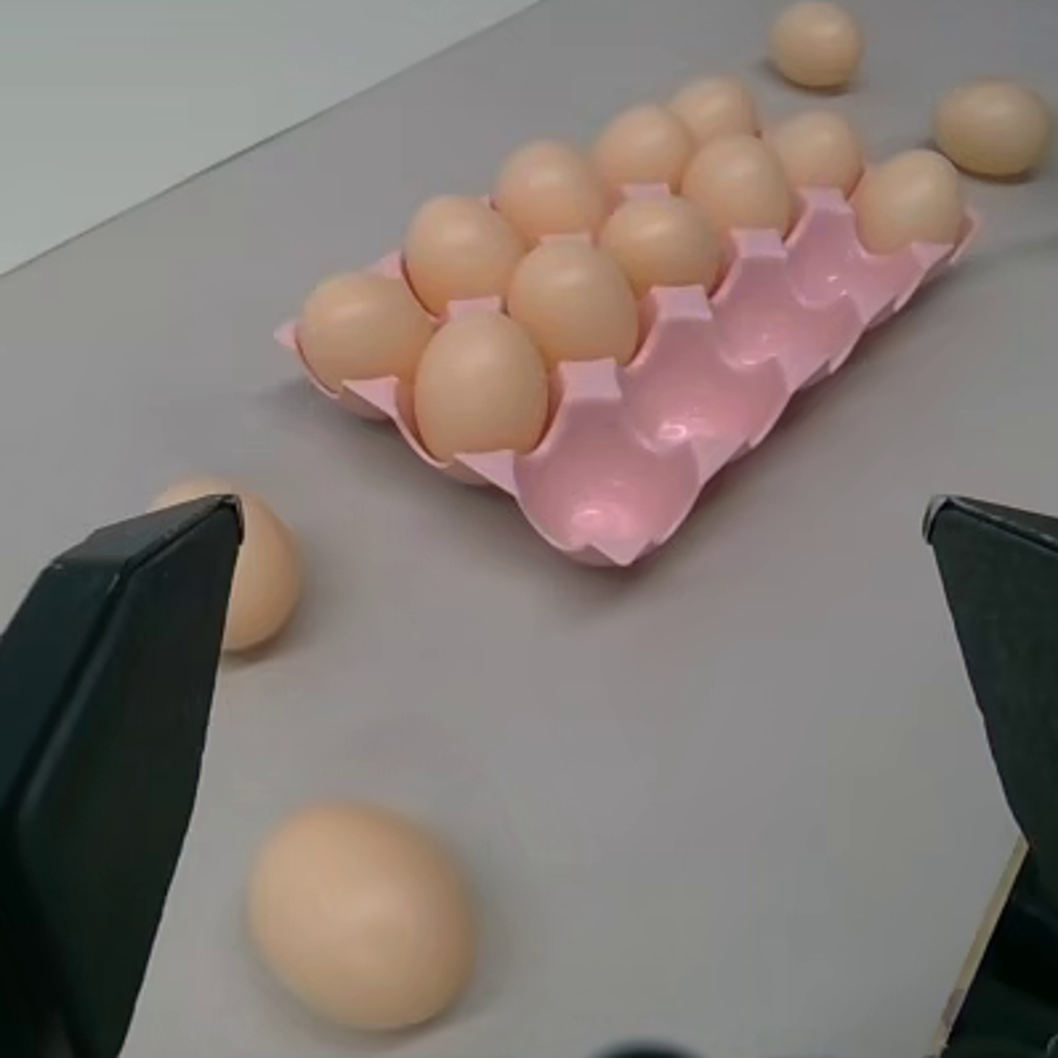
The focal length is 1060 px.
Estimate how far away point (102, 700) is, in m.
0.07
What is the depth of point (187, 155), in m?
0.44
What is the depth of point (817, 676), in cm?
25.6
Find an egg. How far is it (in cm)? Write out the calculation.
Pixel: (360, 902)
Opposite edges: (248, 917), (474, 917)
Size in pixels = 474 - 248 = 226 px
Physical size ≈ 4.2 cm
Depth = focal length · physical size / size in pixels = 1060 · 4.2 / 226 = 19.7 cm
